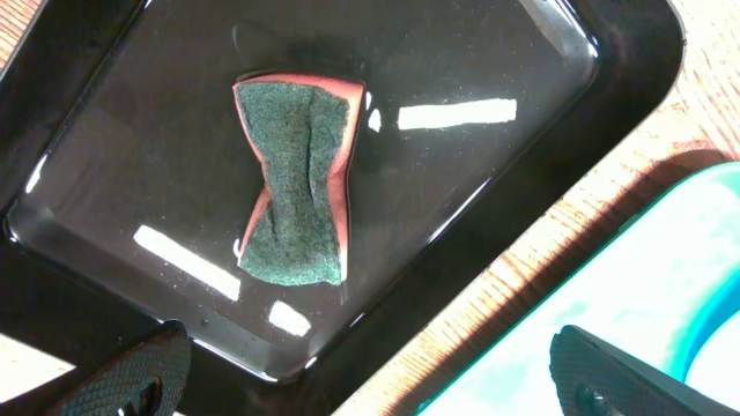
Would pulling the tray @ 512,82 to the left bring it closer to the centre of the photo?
Yes
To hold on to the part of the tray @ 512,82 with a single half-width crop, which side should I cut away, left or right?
Left
